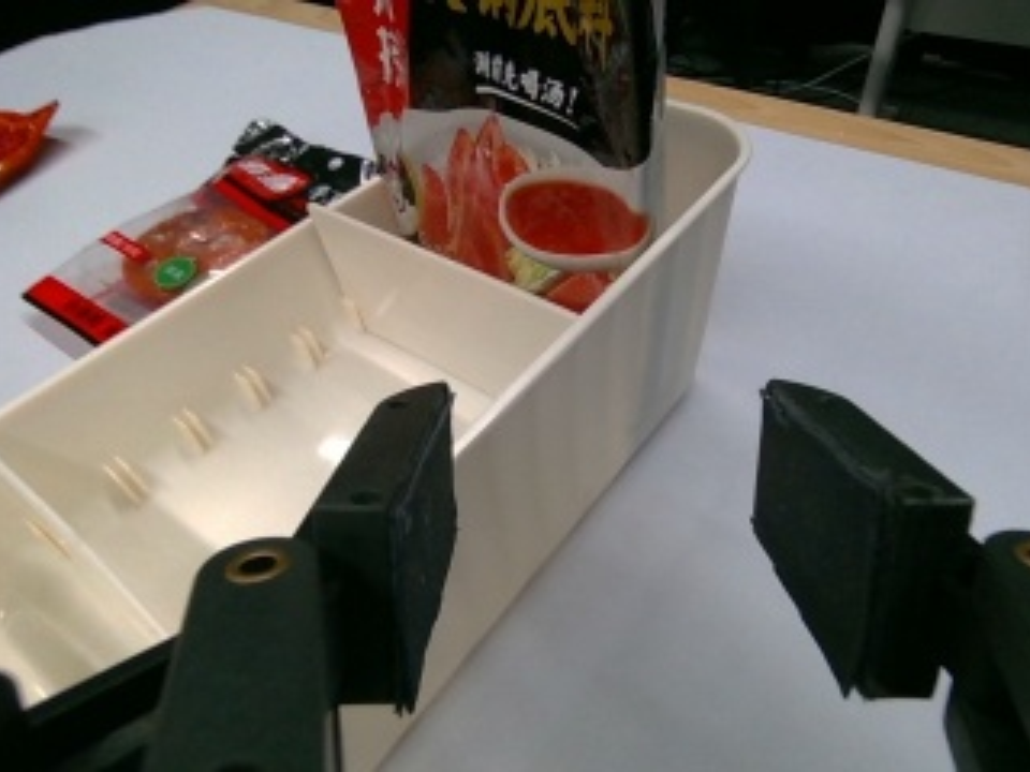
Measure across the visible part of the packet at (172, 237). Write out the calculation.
Actual size ≈ 15.0 cm
Edge pixels: (53, 314), (319, 144)
Apparent size = sqrt((319 - 53)^2 + (314 - 144)^2) = 316 px
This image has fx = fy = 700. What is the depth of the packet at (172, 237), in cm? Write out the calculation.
Depth = focal length * actual size / apparent size = 700 * 15.0 / 316 = 33.2 cm
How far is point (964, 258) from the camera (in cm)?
29.2
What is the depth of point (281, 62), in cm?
48.6
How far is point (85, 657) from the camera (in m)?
0.193
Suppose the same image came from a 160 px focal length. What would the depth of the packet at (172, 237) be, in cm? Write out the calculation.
Depth = focal length * actual size / apparent size = 160 * 15.0 / 316 = 7.6 cm
